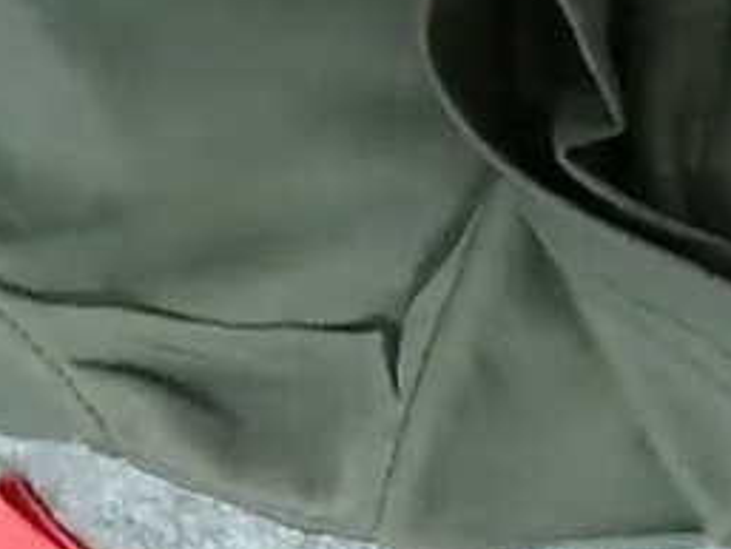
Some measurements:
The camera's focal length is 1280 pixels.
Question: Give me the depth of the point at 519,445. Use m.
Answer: 0.226

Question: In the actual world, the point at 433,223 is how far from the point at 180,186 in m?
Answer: 0.044

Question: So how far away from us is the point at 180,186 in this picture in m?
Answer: 0.234

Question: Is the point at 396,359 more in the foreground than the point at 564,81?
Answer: No.

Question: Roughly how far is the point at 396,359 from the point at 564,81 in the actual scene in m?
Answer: 0.060

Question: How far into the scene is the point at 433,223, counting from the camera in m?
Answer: 0.226

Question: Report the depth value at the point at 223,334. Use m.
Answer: 0.232

